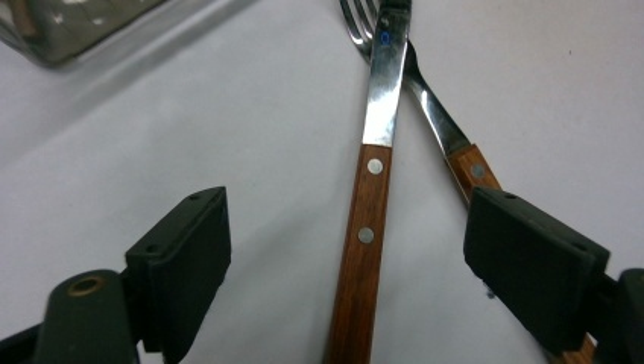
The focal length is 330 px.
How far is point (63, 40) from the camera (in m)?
0.130
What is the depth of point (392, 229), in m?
0.137
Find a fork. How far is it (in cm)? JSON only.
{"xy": [473, 173], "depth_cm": 13.1}
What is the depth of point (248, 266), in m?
0.130
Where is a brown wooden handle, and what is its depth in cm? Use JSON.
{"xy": [356, 293], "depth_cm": 12.3}
